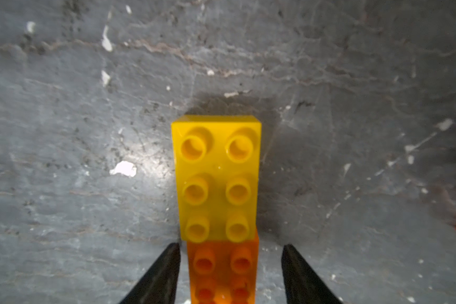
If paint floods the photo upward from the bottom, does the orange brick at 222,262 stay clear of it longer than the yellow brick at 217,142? No.
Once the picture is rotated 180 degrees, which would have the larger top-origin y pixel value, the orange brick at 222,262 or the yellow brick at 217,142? The yellow brick.
